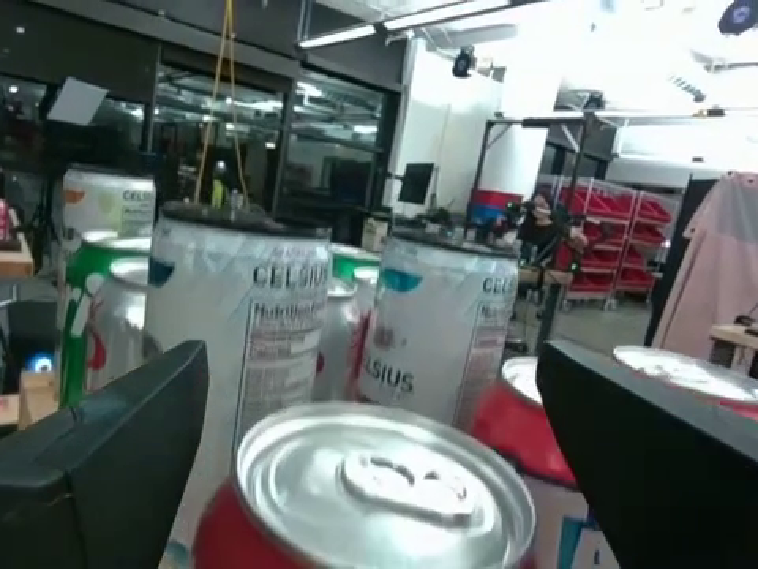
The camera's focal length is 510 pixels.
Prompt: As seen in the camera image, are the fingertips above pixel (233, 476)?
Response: Yes.

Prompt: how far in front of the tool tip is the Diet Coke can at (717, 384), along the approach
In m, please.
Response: 0.068m in the pointing direction.

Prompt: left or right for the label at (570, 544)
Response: Going by the photo, right.

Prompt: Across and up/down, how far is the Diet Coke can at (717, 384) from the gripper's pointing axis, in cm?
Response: It's 13.1cm right and 4.7cm down.

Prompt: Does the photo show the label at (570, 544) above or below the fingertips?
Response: In the photo, the label at (570, 544) is below the fingertips.

